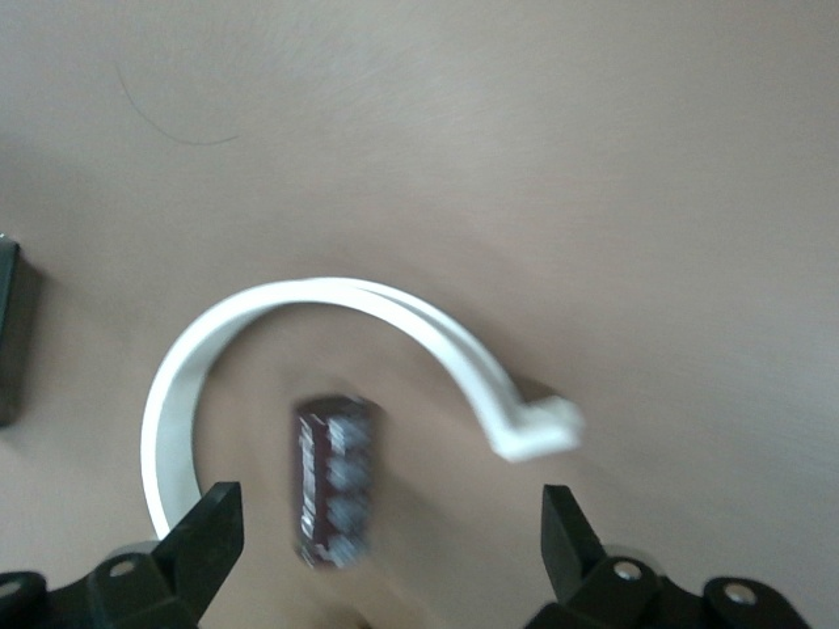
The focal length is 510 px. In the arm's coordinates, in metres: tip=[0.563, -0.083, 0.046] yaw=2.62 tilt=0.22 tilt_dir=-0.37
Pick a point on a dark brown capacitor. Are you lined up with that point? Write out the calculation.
Dark brown capacitor: at (333, 425)
Where the gripper would land: (424, 455)
Error right in the picture ≈ -0.031 m
Error up in the picture ≈ 0.018 m
Picture right, in the arm's axes = (cos(yaw), sin(yaw)) = (cos(2.62), sin(2.62)) = (-0.867, 0.498)
Picture up, in the arm's axes = (-sin(yaw), cos(yaw)) = (-0.498, -0.867)
Move = error right * picture right + error up * picture up = -0.031 * (-0.867, 0.498) + 0.018 * (-0.498, -0.867) = (0.018, -0.031) m
Goal = tip + move = (0.563, -0.083) + (0.018, -0.031) = (0.581, -0.114) m
Distance to move = sqrt(0.018^2 + (-0.031)^2) = 0.036 m
Lined up (within 0.02 m)? 0.036 >= 0.02, so no
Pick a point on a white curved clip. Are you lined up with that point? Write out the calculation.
White curved clip: at (522, 431)
Where the gripper would land: (424, 455)
Error right in the picture ≈ 0.041 m
Error up in the picture ≈ 0.019 m
Picture right, in the arm's axes = (cos(yaw), sin(yaw)) = (cos(2.62), sin(2.62)) = (-0.867, 0.498)
Picture up, in the arm's axes = (-sin(yaw), cos(yaw)) = (-0.498, -0.867)
Move = error right * picture right + error up * picture up = 0.041 * (-0.867, 0.498) + 0.019 * (-0.498, -0.867) = (-0.045, 0.004) m
Goal = tip + move = (0.563, -0.083) + (-0.045, 0.004) = (0.518, -0.079) m
Distance to move = sqrt((-0.045)^2 + 0.004^2) = 0.045 m
Lined up (within 0.02 m)? 0.045 >= 0.02, so no
